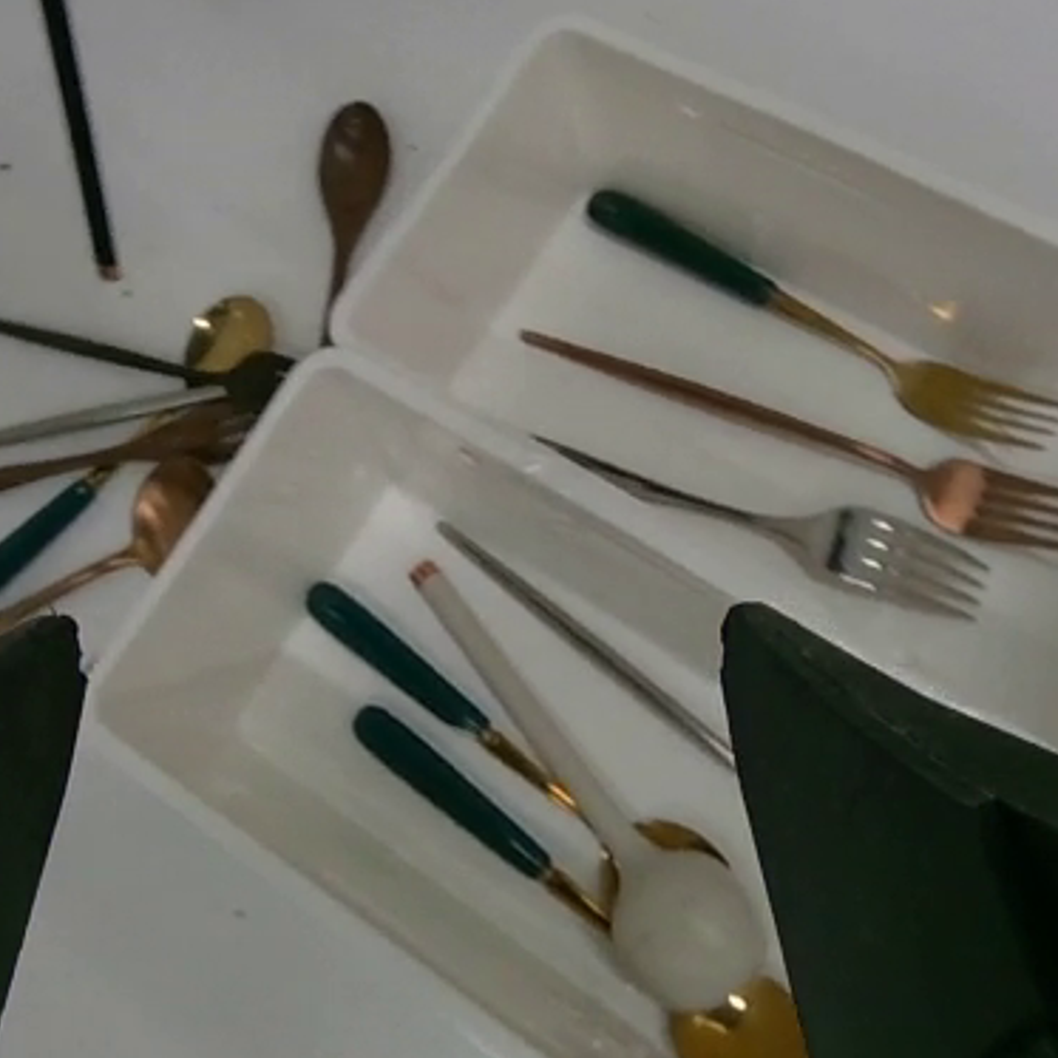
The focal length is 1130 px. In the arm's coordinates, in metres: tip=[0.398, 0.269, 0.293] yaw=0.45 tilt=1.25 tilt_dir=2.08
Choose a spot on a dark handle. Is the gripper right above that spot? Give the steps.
Dark handle: at (381, 730)
Going straight down, the gripper lands at: (554, 810)
Error right in the picture ≈ -0.059 m
Error up in the picture ≈ 0.029 m
Picture right, in the arm's axes = (cos(yaw), sin(yaw)) = (cos(0.45), sin(0.45)) = (0.900, 0.435)
Picture up, in the arm's axes = (-sin(yaw), cos(yaw)) = (-0.435, 0.900)
Move = error right × picture right + error up × picture up = -0.059 × (0.900, 0.435) + 0.029 × (-0.435, 0.900) = (-0.066, 0.000) m
New position = tip + move = (0.398, 0.269) + (-0.066, 0.000) = (0.332, 0.269) m
Length of the move = √((-0.066)² + 0.000²) = 0.066 m
Lined up (within 0.02 m)? 0.066 ≥ 0.02, so no
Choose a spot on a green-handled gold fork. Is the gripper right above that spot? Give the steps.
Green-handled gold fork: at (974, 409)
Going straight down, the gripper lands at: (554, 810)
Error right in the picture ≈ 0.157 m
Error up in the picture ≈ 0.133 m
Picture right, in the arm's axes = (cos(yaw), sin(yaw)) = (cos(0.45), sin(0.45)) = (0.900, 0.435)
Picture up, in the arm's axes = (-sin(yaw), cos(yaw)) = (-0.435, 0.900)
Move = error right × picture right + error up × picture up = 0.157 × (0.900, 0.435) + 0.133 × (-0.435, 0.900) = (0.083, 0.188) m
New position = tip + move = (0.398, 0.269) + (0.083, 0.188) = (0.481, 0.457) m
Length of the move = √(0.083² + 0.188²) = 0.206 m
Lined up (within 0.02 m)? 0.206 ≥ 0.02, so no
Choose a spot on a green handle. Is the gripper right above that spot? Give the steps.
Green handle: at (619, 214)
Going straight down, the gripper lands at: (554, 810)
Error right in the picture ≈ 0.038 m
Error up in the picture ≈ 0.223 m
Picture right, in the arm's axes = (cos(yaw), sin(yaw)) = (cos(0.45), sin(0.45)) = (0.900, 0.435)
Picture up, in the arm's axes = (-sin(yaw), cos(yaw)) = (-0.435, 0.900)
Move = error right × picture right + error up × picture up = 0.038 × (0.900, 0.435) + 0.223 × (-0.435, 0.900) = (-0.063, 0.217) m
New position = tip + move = (0.398, 0.269) + (-0.063, 0.217) = (0.335, 0.486) m
Length of the move = √((-0.063)² + 0.217²) = 0.226 m
Lined up (within 0.02 m)? 0.226 ≥ 0.02, so no
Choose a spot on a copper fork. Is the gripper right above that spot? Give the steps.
Copper fork: at (985, 503)
Going straight down, the gripper lands at: (554, 810)
Error right in the picture ≈ 0.155 m
Error up in the picture ≈ 0.097 m
Picture right, in the arm's axes = (cos(yaw), sin(yaw)) = (cos(0.45), sin(0.45)) = (0.900, 0.435)
Picture up, in the arm's axes = (-sin(yaw), cos(yaw)) = (-0.435, 0.900)
Move = error right × picture right + error up × picture up = 0.155 × (0.900, 0.435) + 0.097 × (-0.435, 0.900) = (0.097, 0.155) m
New position = tip + move = (0.398, 0.269) + (0.097, 0.155) = (0.495, 0.424) m
Length of the move = √(0.097² + 0.155²) = 0.183 m
Lined up (within 0.02 m)? 0.183 ≥ 0.02, so no
